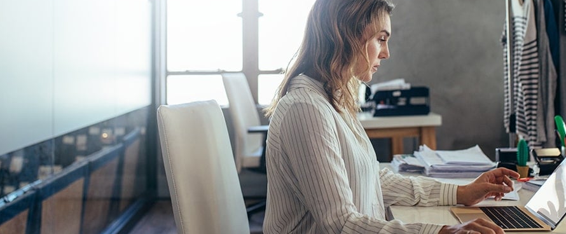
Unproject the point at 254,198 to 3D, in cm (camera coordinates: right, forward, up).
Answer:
(-22, 492, -61)

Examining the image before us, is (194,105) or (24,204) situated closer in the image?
(194,105)

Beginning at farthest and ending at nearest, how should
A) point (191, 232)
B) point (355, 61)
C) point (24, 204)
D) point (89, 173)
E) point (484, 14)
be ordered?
1. point (484, 14)
2. point (89, 173)
3. point (24, 204)
4. point (355, 61)
5. point (191, 232)

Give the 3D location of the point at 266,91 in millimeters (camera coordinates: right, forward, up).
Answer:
(-124, 5012, 193)

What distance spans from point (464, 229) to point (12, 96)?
1519 mm

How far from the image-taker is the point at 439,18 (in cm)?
471

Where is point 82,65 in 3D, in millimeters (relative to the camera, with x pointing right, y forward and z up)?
(-865, 2825, 224)

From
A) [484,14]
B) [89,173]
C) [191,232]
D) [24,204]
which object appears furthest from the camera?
[484,14]

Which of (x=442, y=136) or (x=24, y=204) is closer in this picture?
(x=24, y=204)

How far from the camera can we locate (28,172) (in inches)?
87.2

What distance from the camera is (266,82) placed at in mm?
4997

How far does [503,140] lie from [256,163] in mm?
2019

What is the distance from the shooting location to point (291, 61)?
4.91ft

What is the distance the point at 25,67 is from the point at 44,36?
22 centimetres

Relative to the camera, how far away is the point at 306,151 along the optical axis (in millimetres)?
1194

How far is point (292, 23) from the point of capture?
498cm

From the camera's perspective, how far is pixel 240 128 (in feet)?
12.4

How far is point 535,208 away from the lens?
146 cm

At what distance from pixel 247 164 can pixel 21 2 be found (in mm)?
1934

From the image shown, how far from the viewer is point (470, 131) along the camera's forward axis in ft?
15.7

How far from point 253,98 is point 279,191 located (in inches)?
140

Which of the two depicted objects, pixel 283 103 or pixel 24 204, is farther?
pixel 24 204

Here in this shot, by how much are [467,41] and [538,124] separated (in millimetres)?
1461
